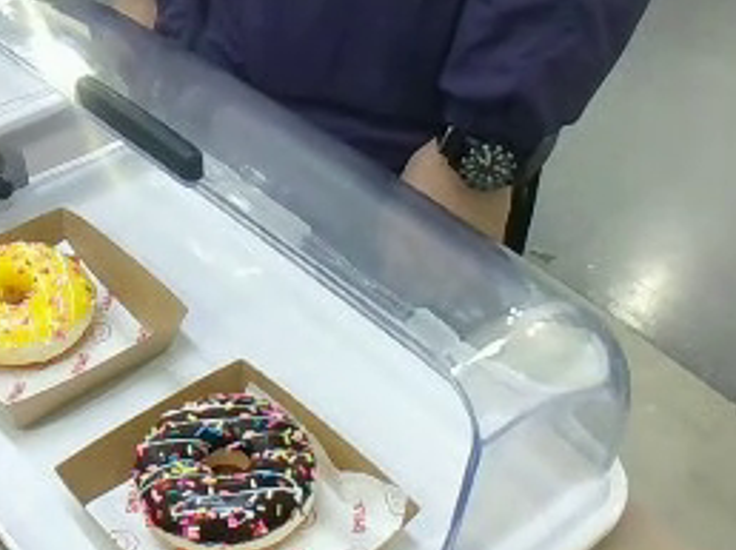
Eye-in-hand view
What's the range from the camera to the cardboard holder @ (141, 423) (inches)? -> 21.1 inches.
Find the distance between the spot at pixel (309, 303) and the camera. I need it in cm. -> 66.0 centimeters.
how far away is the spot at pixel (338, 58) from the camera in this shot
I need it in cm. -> 76.1 centimeters.
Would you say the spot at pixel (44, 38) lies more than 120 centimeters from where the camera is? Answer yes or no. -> No.
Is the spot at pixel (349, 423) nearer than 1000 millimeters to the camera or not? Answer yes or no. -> Yes.
